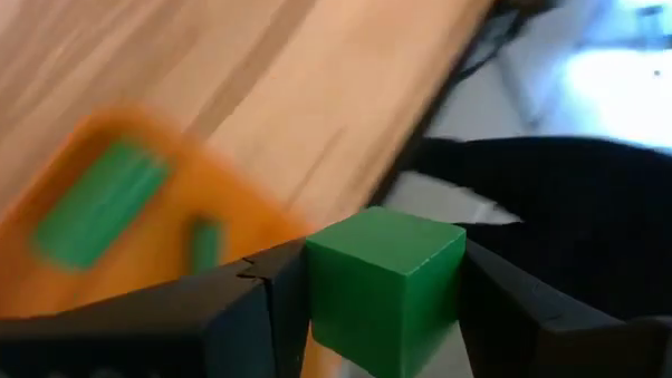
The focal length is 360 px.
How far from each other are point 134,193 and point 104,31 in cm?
8.0

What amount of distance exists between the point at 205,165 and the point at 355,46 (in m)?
0.134

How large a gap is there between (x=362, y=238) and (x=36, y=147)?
17.0 cm

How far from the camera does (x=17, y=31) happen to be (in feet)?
0.522

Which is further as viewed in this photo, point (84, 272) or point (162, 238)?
point (162, 238)

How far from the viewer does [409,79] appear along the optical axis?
0.297 m

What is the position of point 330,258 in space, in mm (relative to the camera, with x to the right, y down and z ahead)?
(-1, 16, 84)

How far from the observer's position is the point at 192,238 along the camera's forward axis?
22.3 centimetres

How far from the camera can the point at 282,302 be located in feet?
0.223

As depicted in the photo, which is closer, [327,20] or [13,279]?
[13,279]

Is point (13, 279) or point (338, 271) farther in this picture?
point (13, 279)

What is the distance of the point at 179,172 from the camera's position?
210 millimetres

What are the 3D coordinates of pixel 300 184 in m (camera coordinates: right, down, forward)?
(-0.025, -0.003, 0.259)

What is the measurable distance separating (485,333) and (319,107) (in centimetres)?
20.6

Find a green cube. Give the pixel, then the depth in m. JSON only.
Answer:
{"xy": [382, 291], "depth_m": 0.077}

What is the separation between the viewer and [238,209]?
0.774 feet

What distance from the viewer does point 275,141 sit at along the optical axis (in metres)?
0.241

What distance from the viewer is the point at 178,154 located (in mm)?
207
